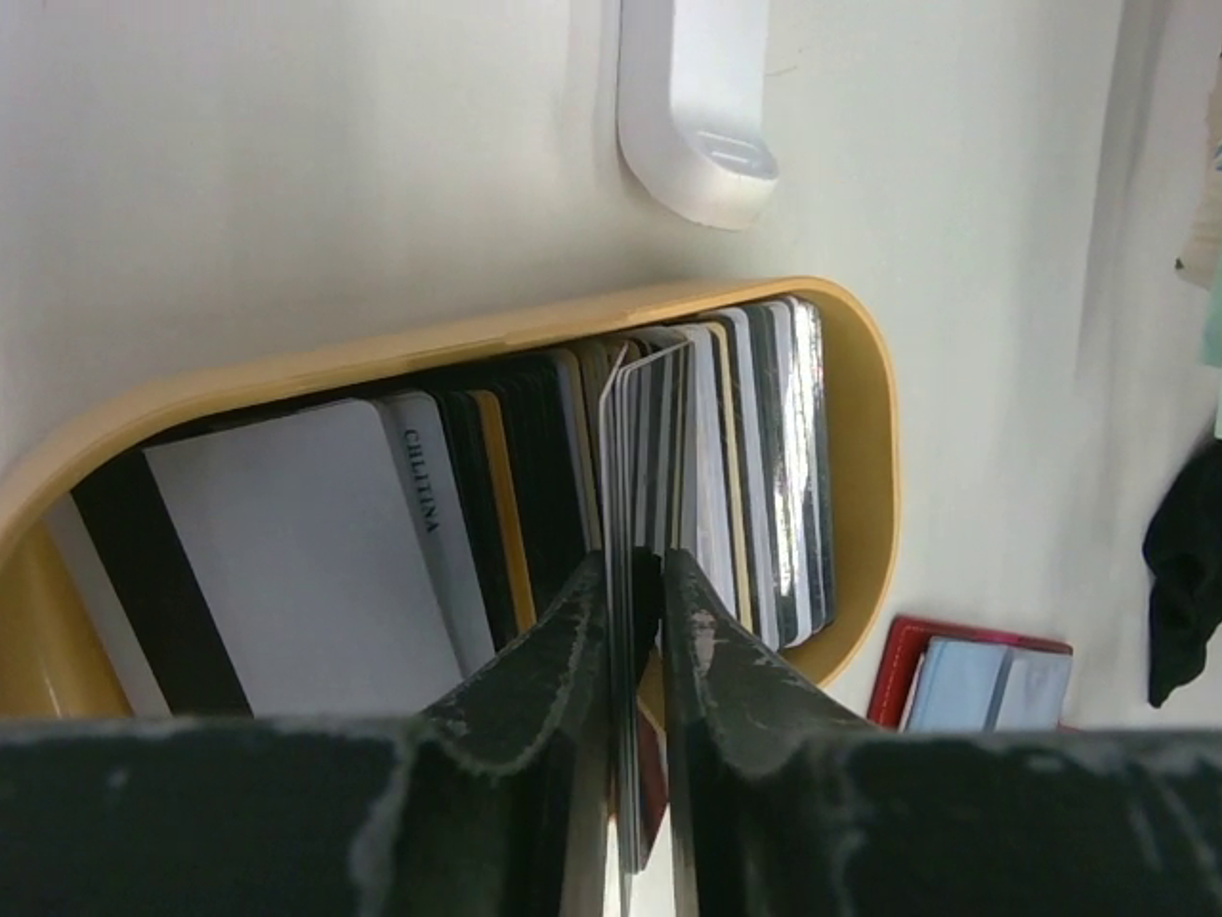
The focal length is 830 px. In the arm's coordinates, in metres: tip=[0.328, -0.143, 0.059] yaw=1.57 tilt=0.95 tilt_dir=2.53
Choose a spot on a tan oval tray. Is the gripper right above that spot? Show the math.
Tan oval tray: at (31, 669)
Spot straight below the gripper: (500, 516)
Error right in the picture ≈ -0.089 m
Error up in the picture ≈ -0.009 m
Picture right, in the arm's axes = (cos(yaw), sin(yaw)) = (cos(1.57), sin(1.57)) = (0.001, 1.000)
Picture up, in the arm's axes = (-sin(yaw), cos(yaw)) = (-1.000, 0.001)
Move = error right × picture right + error up × picture up = -0.089 × (0.001, 1.000) + (-0.009) × (-1.000, 0.001) = (0.009, -0.089) m
Target = tip + move = (0.328, -0.143) + (0.009, -0.089) = (0.337, -0.232) m
Length of the move = √(0.009² + (-0.089)²) = 0.089 m
Lined up (within 0.02 m)? 0.089 ≥ 0.02, so no
